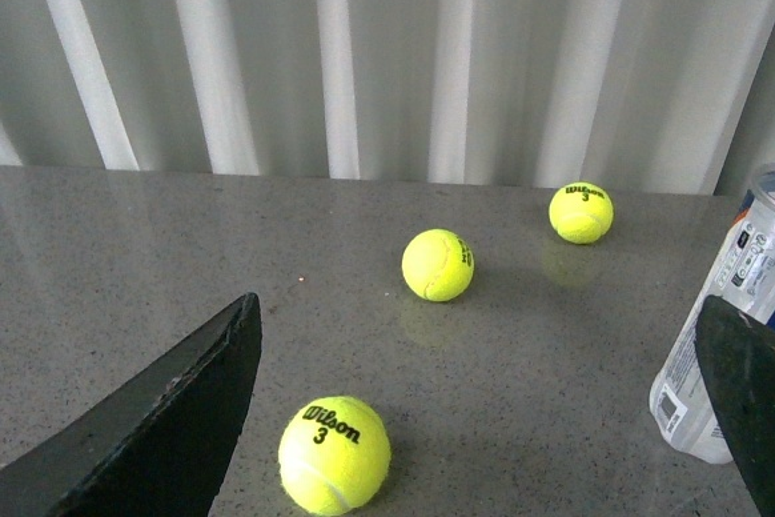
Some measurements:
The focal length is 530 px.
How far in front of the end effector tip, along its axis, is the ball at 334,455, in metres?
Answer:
0.117 m
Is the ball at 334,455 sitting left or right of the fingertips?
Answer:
left
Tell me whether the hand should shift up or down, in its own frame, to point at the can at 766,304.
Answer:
down
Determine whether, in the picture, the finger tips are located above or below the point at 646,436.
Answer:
above
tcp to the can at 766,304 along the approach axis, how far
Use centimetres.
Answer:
15.2 cm
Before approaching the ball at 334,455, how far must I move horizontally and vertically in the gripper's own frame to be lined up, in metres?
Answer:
0.062 m to the left; 0.211 m down
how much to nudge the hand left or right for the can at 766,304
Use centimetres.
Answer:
18.3 cm to the right
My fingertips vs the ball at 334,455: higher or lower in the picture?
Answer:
higher
